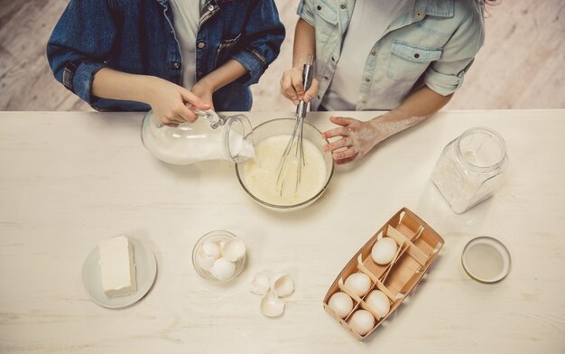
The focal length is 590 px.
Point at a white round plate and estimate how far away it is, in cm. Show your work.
Pixel: (140, 276)
Edge pixels: (85, 288), (156, 264)
Size in the image = sqrt((156 - 85)**2 + (288 - 264)**2) = 75 px
Physical size ~ 13.0 cm
Depth = focal length * physical size / size in the image = 590 * 13.0 / 75 = 102.3 cm
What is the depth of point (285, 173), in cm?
105.9
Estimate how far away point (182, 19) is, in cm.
110.4
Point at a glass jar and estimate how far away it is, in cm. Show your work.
Pixel: (199, 138)
Edge pixels: (142, 139), (252, 138)
Size in the image = sqrt((252 - 142)**2 + (139 - 138)**2) = 110 px
Physical size ~ 19.2 cm
Depth = focal length * physical size / size in the image = 590 * 19.2 / 110 = 103.0 cm
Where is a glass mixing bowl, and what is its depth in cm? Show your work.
Pixel: (288, 130)
Edge pixels: (281, 210), (293, 119)
Size in the image = sqrt((293 - 281)**2 + (210 - 119)**2) = 92 px
Physical size ~ 17.2 cm
Depth = focal length * physical size / size in the image = 590 * 17.2 / 92 = 110.3 cm
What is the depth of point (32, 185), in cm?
108.8
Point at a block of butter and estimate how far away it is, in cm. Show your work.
Pixel: (117, 266)
Edge pixels: (115, 237), (120, 295)
Size in the image = sqrt((120 - 115)**2 + (295 - 237)**2) = 58 px
Physical size ~ 10.0 cm
Depth = focal length * physical size / size in the image = 590 * 10.0 / 58 = 101.7 cm
